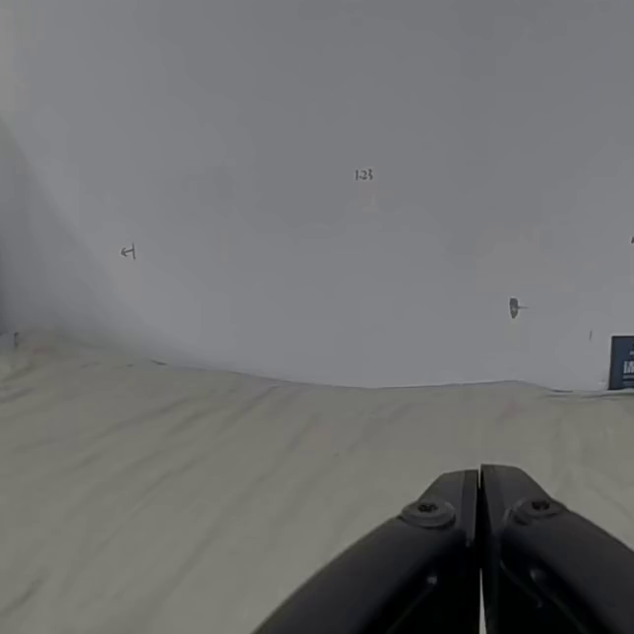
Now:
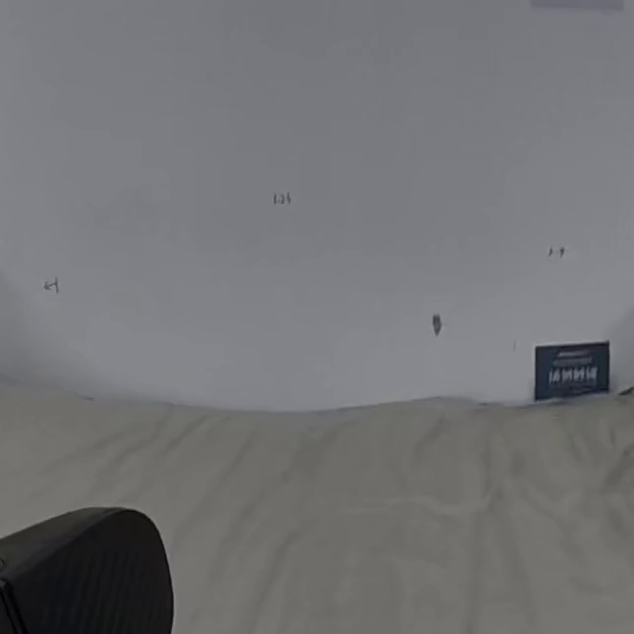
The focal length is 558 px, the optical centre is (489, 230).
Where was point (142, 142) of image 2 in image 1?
[225, 114]
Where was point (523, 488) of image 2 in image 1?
[592, 478]
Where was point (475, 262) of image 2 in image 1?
[556, 247]
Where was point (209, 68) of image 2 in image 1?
[294, 43]
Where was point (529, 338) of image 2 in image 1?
[606, 327]
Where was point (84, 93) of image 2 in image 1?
[168, 64]
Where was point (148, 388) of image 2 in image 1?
[219, 356]
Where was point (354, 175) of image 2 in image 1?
[438, 154]
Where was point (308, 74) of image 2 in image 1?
[395, 51]
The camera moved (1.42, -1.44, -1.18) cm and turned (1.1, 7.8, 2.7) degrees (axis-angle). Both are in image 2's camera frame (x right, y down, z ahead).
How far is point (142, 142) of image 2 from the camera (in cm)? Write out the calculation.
Same point in image 1: (225, 114)
Lens distortion: too large to triangulate
Depth ≈ 113.2 cm
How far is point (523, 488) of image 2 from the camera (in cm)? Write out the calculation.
Same point in image 1: (592, 478)
Lens distortion: too large to triangulate
Depth ≈ 79.5 cm
